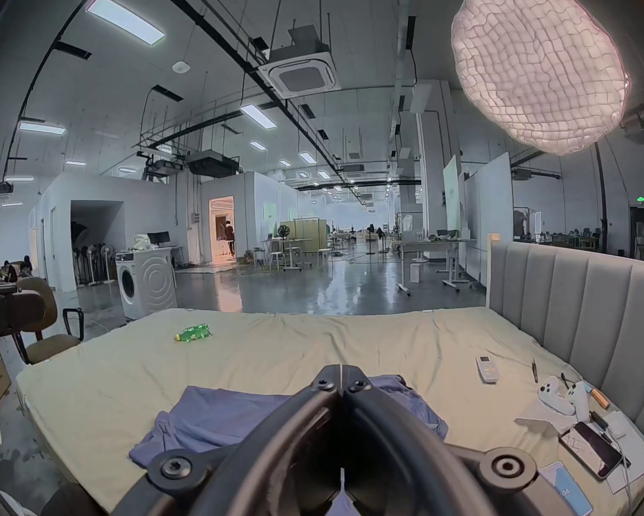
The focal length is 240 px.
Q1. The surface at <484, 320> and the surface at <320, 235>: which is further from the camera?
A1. the surface at <320, 235>

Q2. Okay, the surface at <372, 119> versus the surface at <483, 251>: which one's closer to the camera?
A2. the surface at <483, 251>

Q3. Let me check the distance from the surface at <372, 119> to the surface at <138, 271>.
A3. 25.0 feet

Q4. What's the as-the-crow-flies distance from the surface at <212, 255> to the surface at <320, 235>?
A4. 12.1 feet

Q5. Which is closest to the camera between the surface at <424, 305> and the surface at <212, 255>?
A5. the surface at <424, 305>

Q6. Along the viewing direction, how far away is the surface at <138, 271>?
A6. 7.5 feet

